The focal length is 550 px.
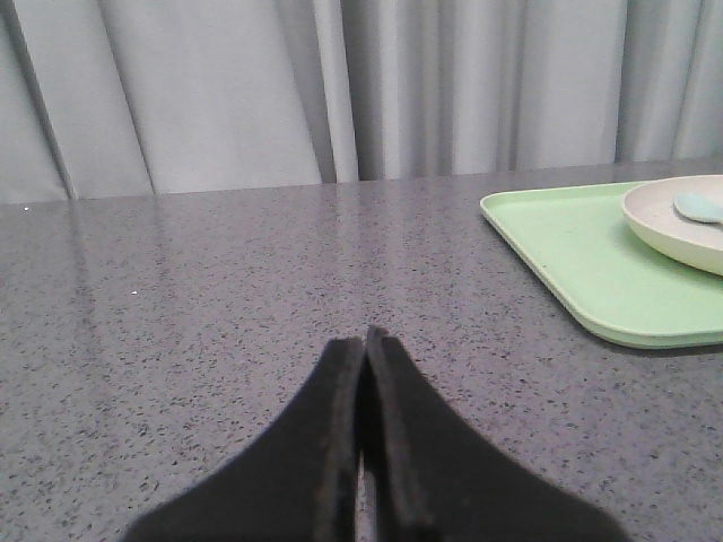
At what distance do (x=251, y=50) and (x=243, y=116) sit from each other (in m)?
0.07

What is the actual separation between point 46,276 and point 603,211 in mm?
463

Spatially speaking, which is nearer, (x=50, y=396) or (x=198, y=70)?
(x=50, y=396)

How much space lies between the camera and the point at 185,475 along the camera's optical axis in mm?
223

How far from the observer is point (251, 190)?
65.2 centimetres

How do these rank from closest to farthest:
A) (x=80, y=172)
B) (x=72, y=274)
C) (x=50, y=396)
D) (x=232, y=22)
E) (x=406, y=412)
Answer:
1. (x=406, y=412)
2. (x=50, y=396)
3. (x=72, y=274)
4. (x=232, y=22)
5. (x=80, y=172)

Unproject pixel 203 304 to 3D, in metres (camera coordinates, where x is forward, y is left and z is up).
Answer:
(0.371, 0.106, -0.039)

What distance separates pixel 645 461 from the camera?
0.711 feet

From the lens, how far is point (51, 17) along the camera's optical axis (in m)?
0.56

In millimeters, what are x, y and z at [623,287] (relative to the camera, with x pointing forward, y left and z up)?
(351, -164, -26)

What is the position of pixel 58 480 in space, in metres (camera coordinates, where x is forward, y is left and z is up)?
(0.226, 0.123, -0.095)

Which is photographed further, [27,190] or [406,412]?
[27,190]

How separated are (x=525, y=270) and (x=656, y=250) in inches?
3.92

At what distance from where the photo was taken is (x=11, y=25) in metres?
0.57

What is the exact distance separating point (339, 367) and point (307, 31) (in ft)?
1.84

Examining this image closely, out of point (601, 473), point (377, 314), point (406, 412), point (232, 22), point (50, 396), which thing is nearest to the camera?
point (406, 412)

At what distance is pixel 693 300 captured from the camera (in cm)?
32.9

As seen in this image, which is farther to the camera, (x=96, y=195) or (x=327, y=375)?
(x=96, y=195)

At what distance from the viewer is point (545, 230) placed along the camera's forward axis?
0.45 meters

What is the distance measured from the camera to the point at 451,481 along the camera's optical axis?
66mm

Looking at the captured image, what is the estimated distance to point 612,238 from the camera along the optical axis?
42.8 centimetres

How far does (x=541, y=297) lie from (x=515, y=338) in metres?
0.05

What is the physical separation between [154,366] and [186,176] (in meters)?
0.38
